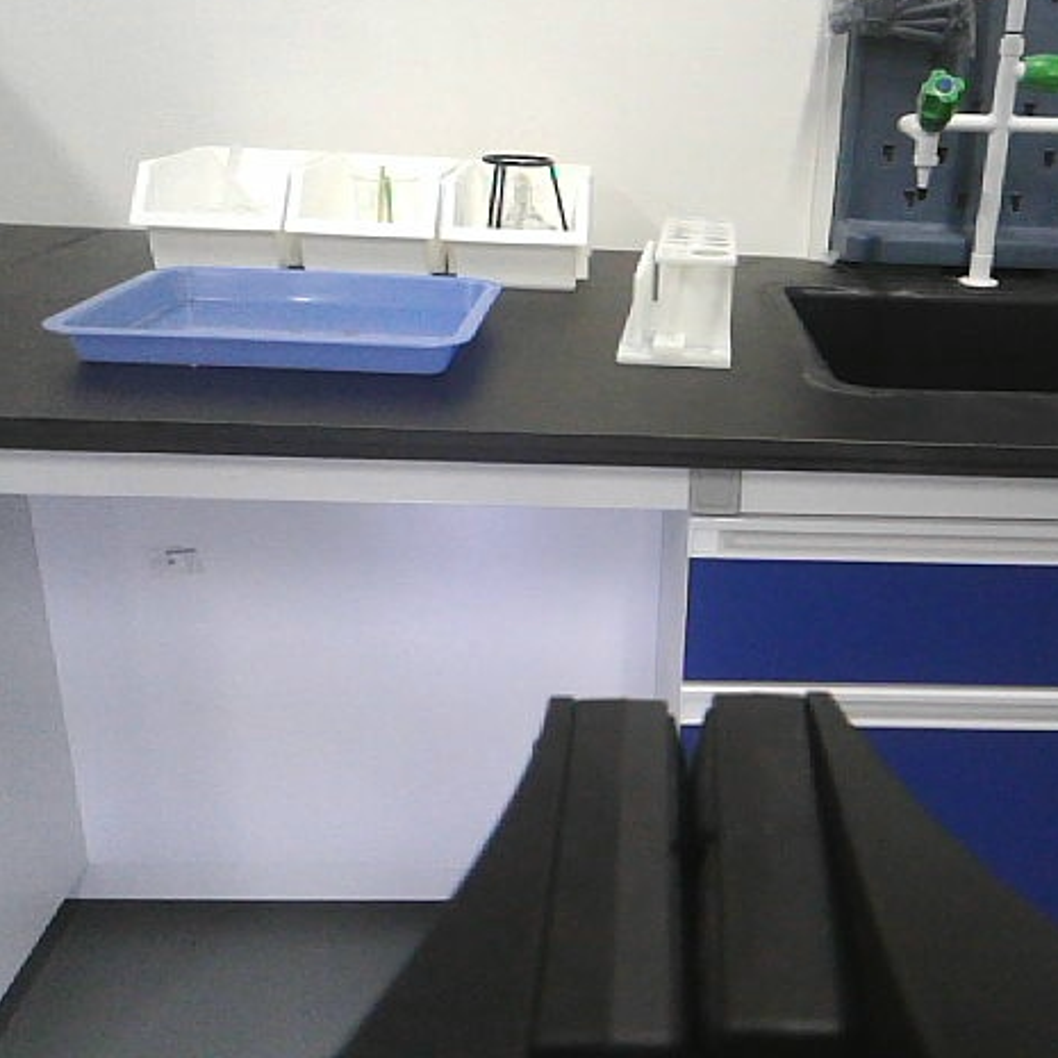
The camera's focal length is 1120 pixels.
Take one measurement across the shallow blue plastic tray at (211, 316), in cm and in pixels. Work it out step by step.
True span ~ 33.5 cm
Endpoints: (67, 311), (479, 326)
Span in the image = sqrt((479 - 67)**2 + (326 - 311)**2) = 412 px
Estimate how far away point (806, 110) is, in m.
1.447
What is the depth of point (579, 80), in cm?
142.4
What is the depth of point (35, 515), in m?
1.179
